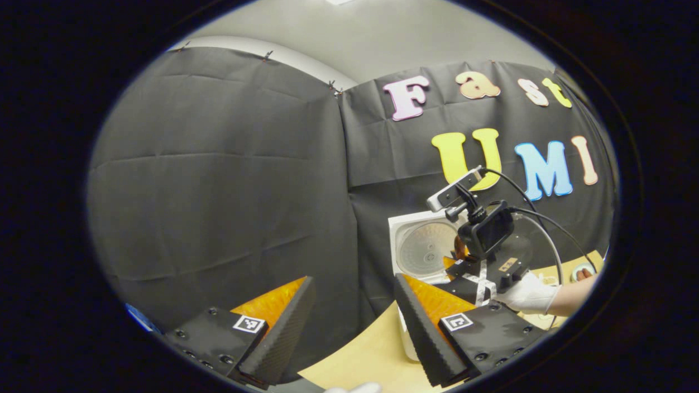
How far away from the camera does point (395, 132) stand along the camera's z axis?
92.8 centimetres

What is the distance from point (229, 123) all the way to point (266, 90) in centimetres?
30.6

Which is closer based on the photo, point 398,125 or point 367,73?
point 398,125

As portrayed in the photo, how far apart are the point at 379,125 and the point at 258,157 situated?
0.713 m

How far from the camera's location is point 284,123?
0.759 m

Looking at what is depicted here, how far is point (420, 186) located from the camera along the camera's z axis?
33.97 inches

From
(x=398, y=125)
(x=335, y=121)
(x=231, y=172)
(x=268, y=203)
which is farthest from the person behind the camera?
(x=335, y=121)

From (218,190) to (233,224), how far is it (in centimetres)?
14.7

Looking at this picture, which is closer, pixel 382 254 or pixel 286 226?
pixel 286 226

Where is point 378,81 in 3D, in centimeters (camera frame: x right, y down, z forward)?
(19.4, -90.4, 98.6)

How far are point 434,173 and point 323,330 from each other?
1114 millimetres

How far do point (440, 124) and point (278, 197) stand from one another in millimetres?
892

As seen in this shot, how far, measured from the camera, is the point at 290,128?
790 mm

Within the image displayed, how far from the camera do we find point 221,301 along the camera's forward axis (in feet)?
1.322

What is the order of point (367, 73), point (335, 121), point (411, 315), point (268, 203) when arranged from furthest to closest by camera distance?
point (367, 73) > point (335, 121) > point (268, 203) > point (411, 315)

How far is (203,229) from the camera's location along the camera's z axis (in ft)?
1.404

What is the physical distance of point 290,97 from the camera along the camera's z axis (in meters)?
0.793

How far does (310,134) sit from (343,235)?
2.155ft

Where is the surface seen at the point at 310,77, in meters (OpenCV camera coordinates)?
(-0.269, -0.917, 0.933)

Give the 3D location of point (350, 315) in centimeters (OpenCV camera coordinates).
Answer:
(0.5, 84.1, 88.6)

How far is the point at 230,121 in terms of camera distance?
53.0cm

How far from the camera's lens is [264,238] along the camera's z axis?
617 mm

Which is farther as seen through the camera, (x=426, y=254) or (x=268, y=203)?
(x=268, y=203)
